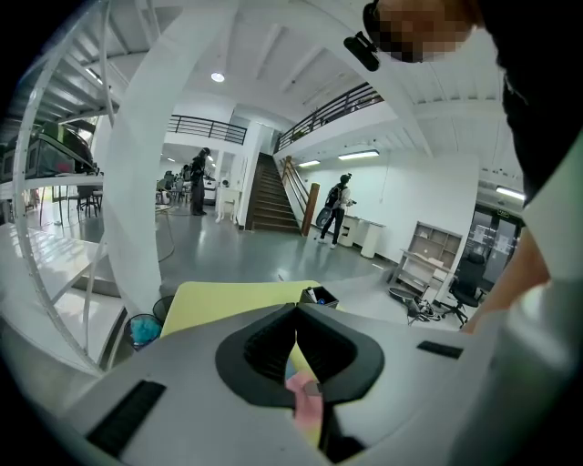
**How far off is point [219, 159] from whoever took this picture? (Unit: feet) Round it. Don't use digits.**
sixteen feet

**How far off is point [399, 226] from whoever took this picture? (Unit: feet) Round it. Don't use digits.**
eight feet

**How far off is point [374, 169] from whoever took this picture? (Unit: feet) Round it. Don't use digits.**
ten feet

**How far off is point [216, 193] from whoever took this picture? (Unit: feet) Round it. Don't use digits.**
fourteen feet

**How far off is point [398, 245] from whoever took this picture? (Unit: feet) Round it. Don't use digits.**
eight feet

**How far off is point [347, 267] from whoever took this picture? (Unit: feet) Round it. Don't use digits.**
seven feet

